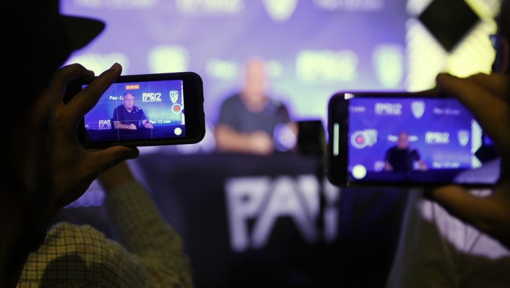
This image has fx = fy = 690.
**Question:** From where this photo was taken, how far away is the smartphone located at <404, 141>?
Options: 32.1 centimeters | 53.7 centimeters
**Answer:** 53.7 centimeters

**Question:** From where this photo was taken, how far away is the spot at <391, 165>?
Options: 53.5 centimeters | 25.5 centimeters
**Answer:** 53.5 centimeters

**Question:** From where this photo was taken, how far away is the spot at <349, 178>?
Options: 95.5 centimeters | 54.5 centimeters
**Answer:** 54.5 centimeters

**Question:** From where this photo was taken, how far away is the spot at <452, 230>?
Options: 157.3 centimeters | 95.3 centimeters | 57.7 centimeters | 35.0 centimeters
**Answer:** 57.7 centimeters

